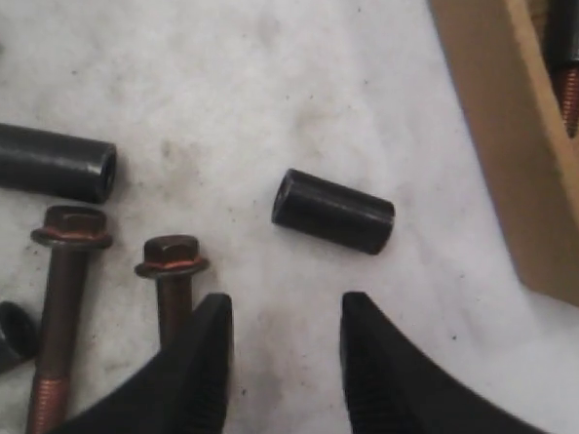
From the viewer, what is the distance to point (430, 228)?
0.158 metres

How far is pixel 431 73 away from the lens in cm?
15.5

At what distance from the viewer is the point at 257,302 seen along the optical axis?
0.492 ft

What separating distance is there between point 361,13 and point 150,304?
112 mm

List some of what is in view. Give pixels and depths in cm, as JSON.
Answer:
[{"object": "short bolt", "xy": [173, 266], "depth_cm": 13.0}, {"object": "black sleeve", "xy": [333, 210], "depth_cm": 13.6}]

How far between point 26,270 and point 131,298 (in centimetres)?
3.0

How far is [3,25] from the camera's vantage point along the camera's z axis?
13.4 cm

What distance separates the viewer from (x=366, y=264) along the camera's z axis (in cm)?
15.5

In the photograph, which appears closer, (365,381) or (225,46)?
(365,381)

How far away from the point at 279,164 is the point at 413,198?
1.80 inches

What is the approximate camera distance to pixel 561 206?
129mm

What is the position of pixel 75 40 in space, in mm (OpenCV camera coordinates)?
(-62, -51, 138)

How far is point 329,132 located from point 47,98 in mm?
84

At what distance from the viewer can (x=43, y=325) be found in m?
0.131

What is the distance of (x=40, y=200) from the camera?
0.454 feet

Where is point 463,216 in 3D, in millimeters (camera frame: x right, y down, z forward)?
(58, 0, 159)

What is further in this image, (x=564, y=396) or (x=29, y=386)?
(x=564, y=396)
